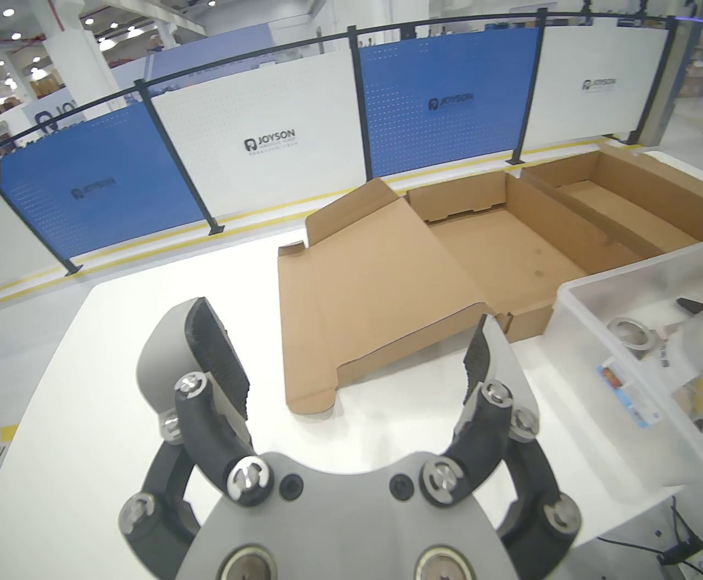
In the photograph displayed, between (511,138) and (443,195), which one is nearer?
(443,195)

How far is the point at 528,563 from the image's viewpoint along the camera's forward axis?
0.053 metres

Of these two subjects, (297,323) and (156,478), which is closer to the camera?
(156,478)

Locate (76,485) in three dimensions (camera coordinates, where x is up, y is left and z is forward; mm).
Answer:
(-224, 331, 285)

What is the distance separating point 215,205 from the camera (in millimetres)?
2320

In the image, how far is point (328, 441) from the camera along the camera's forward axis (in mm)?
288

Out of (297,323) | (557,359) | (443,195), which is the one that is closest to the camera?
(557,359)

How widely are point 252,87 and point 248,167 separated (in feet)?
1.837

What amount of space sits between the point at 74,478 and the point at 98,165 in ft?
8.500

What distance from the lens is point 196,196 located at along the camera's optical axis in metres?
2.219

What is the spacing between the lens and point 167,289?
0.523 metres

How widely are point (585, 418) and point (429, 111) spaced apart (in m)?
2.524

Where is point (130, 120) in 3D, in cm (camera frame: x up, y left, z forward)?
(130.0, 154.7, 175.6)

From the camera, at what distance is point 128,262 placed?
7.545ft

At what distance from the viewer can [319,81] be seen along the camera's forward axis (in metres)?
1.845

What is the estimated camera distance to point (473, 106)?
2.109 m

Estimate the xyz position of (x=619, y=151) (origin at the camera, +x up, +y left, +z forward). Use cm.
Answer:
(35.6, -64.8, 56.1)

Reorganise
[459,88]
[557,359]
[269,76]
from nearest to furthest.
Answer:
1. [557,359]
2. [269,76]
3. [459,88]

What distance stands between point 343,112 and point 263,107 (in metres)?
0.606

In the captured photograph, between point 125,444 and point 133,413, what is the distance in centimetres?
4.1

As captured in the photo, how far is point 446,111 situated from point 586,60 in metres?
1.274

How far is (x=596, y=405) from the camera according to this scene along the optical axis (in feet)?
0.815

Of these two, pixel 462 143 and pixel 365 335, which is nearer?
pixel 365 335
